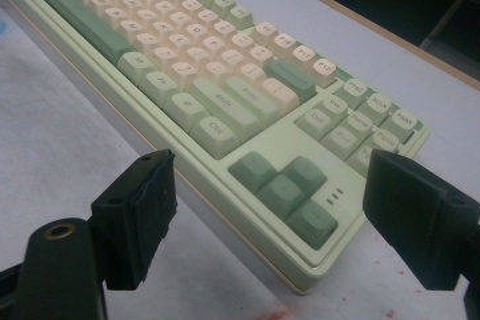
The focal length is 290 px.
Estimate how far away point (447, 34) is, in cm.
132.7
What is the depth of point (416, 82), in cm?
31.5
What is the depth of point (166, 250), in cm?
13.4
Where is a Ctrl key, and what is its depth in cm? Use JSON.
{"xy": [211, 134], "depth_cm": 14.9}
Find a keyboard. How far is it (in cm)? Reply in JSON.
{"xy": [272, 123], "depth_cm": 17.3}
